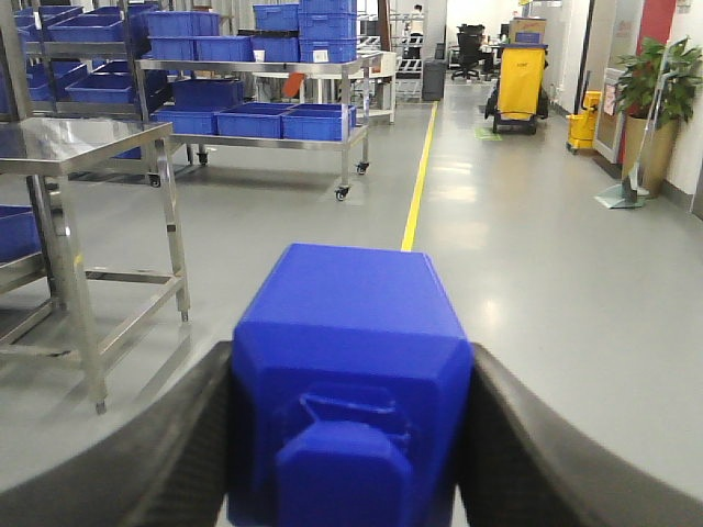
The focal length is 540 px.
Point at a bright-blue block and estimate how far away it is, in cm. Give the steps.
Pixel: (352, 361)
Opposite edges: (232, 383), (469, 389)
Size in pixels = √((469 − 232)² + (389 − 383)²) = 237 px
Actual size ≈ 4.4 cm
Depth = focal length × actual size ÷ size in pixels = 540 × 4.4 ÷ 237 = 10.0 cm
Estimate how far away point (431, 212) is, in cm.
345.8
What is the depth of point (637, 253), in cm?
286.2
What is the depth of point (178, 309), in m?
2.144
